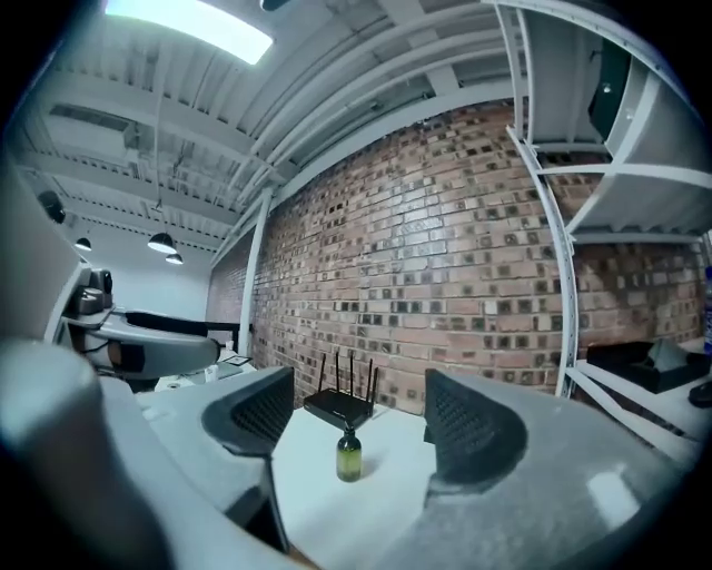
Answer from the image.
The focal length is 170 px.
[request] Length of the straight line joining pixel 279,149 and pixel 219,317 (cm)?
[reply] 327.5 centimetres
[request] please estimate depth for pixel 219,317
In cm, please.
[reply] 285.6 centimetres
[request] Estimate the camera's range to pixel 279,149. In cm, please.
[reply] 121.2 centimetres
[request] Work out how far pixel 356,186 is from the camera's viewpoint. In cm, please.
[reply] 100.9 centimetres
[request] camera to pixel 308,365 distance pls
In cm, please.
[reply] 99.6 centimetres
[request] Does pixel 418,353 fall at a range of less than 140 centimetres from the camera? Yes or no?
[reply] yes
